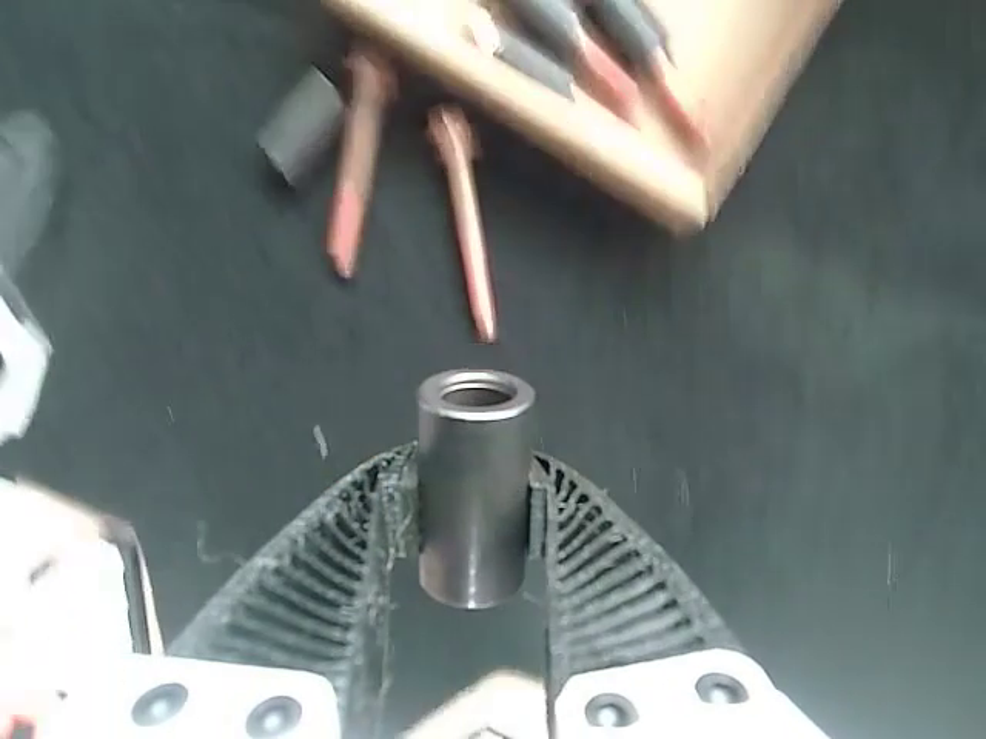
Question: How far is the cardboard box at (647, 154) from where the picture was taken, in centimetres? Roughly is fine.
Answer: It's roughly 24 centimetres from the lens.

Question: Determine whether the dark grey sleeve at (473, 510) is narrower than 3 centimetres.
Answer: yes

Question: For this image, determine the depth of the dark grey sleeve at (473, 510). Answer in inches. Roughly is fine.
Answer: 5 inches, roughly.

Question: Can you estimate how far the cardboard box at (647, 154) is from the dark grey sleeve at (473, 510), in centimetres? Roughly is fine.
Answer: Straight line: 17 centimetres.

